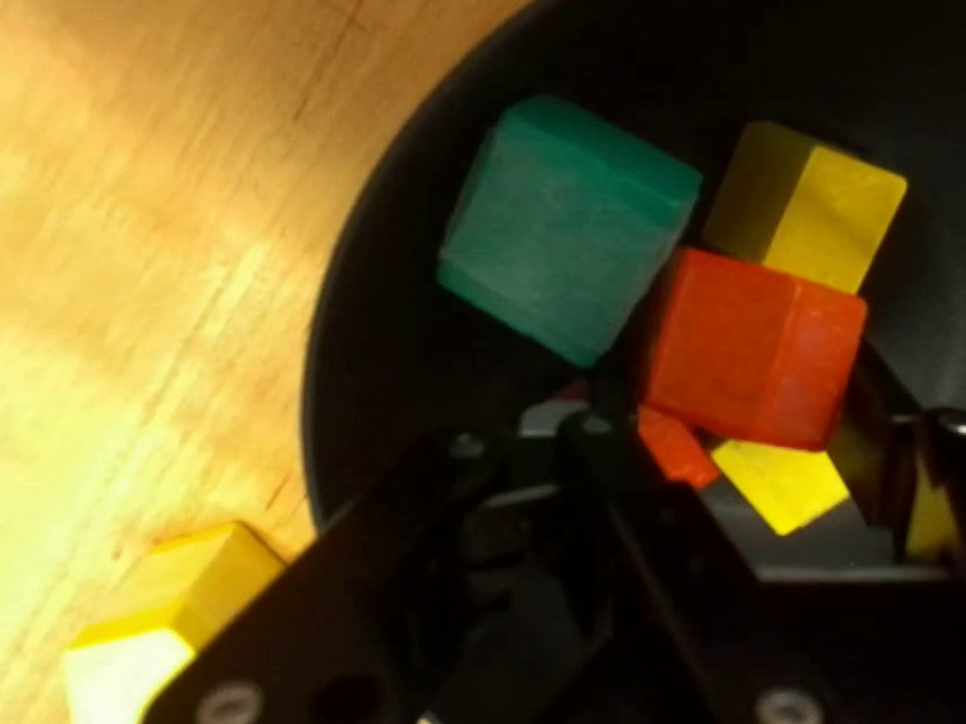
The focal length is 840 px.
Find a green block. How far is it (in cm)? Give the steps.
Pixel: (579, 198)
Opposite edges: (507, 323), (616, 128)
Size in pixels = √((616 − 507)² + (323 − 128)²) = 223 px
True size ≈ 4.0 cm
Depth = focal length × true size / size in pixels = 840 × 4.0 / 223 = 15.1 cm
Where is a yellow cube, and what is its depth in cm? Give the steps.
Pixel: (803, 210)
Opposite edges: (725, 177), (880, 243)
Size in pixels = √((880 − 725)² + (243 − 177)²) = 168 px
True size ≈ 3.5 cm
Depth = focal length × true size / size in pixels = 840 × 3.5 / 168 = 17.5 cm
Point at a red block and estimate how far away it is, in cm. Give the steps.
Pixel: (758, 341)
Opposite edges: (658, 329), (846, 377)
Size in pixels = √((846 − 658)² + (377 − 329)²) = 194 px
True size ≈ 3.4 cm
Depth = focal length × true size / size in pixels = 840 × 3.4 / 194 = 14.7 cm
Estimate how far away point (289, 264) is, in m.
0.191
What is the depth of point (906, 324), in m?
0.190
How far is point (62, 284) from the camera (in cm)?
19.4
